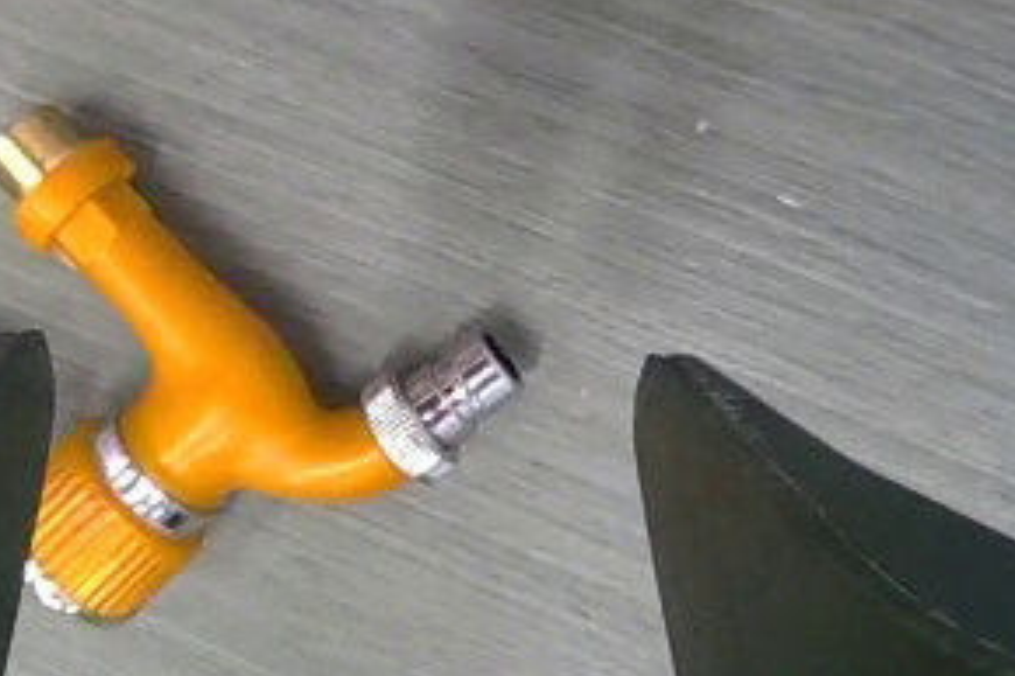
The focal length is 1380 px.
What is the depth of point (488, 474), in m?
0.28
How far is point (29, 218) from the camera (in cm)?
27.6
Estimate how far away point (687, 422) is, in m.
0.12
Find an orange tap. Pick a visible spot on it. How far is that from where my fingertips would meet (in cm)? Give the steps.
Where the fingertips would meet: at (336, 374), depth ≈ 14.9 cm
Orange tap: at (208, 408), depth ≈ 27.1 cm
Forward = object depth − fingertip depth = 27.1 − 14.9 = 12.2 cm
Right of the fingertips ≈ -2.8 cm
Down from the fingertips ≈ 2.1 cm
Total distance = √(forward² + right² + down²) = √(12.2² + (-2.8)² + 2.1²) = 12.7 cm
